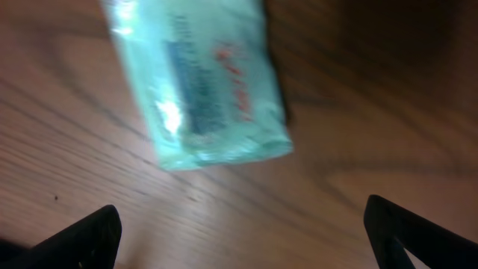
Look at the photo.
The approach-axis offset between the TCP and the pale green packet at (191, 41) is 2.3 inches.
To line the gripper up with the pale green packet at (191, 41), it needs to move 0.9 inches to the left.
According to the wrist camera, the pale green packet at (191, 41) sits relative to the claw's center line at 2.5 inches up.
